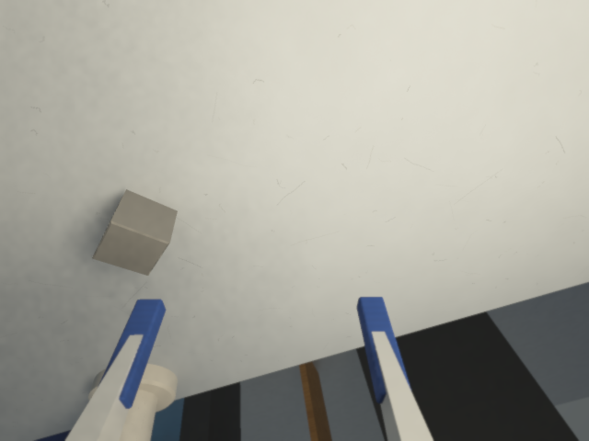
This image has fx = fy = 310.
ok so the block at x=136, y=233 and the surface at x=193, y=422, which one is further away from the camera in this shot As for the block at x=136, y=233 and the surface at x=193, y=422, the farther away is the surface at x=193, y=422.
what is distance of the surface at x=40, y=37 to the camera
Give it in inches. The surface at x=40, y=37 has a depth from the camera of 6.0 inches.
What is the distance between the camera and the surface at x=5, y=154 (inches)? The camera sees the surface at x=5, y=154 at a depth of 7.3 inches.
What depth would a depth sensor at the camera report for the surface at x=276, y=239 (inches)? The surface at x=276, y=239 sits 10.2 inches from the camera.
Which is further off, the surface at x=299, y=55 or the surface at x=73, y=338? From the camera's viewpoint, the farther of the surface at x=299, y=55 and the surface at x=73, y=338 is the surface at x=73, y=338.
